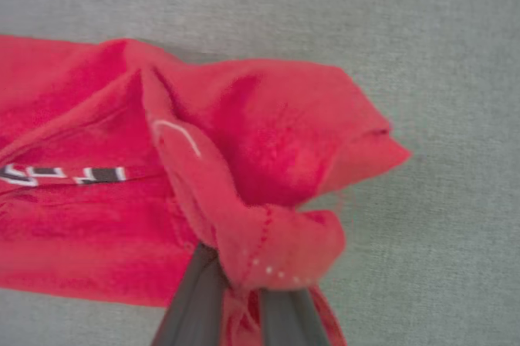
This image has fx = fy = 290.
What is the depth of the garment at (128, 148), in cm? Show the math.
Actual size ≈ 13.7 cm
Edges: (108, 300), (142, 43)
Apparent size = √((142 - 108)² + (300 - 43)²) = 259 px
Depth = focal length · actual size / apparent size = 290 · 13.7 / 259 = 15.3 cm
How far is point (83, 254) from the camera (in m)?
0.15
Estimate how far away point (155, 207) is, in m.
0.15
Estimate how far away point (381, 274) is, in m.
0.15
